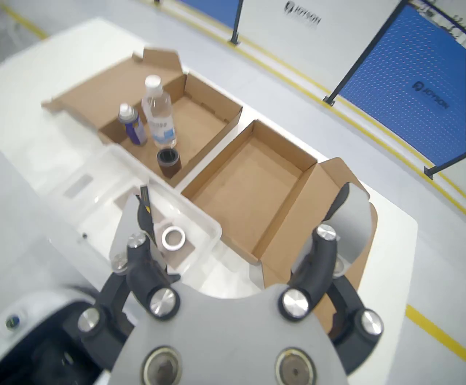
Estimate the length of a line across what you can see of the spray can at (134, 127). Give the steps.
Real span ~ 11.5 cm
Endpoints: (121, 104), (144, 144)
Apparent span = sqrt((144 - 121)**2 + (144 - 104)**2) = 46 px
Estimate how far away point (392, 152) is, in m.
1.91
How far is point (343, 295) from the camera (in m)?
0.07
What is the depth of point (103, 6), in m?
2.19
